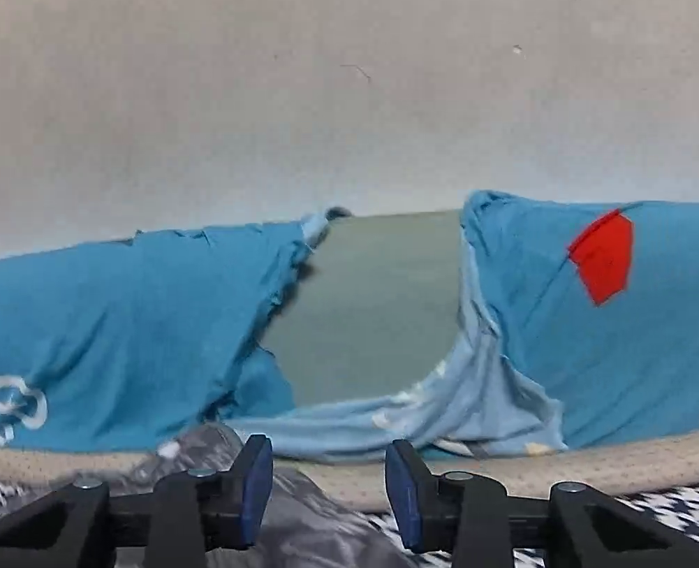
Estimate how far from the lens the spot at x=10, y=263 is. 0.401 m
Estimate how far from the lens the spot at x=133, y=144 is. 0.422 m
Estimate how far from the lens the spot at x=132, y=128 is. 0.418 m
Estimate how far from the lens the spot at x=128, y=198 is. 0.435 m
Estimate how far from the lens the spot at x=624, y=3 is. 0.343 m
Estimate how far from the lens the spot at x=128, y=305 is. 0.362 m
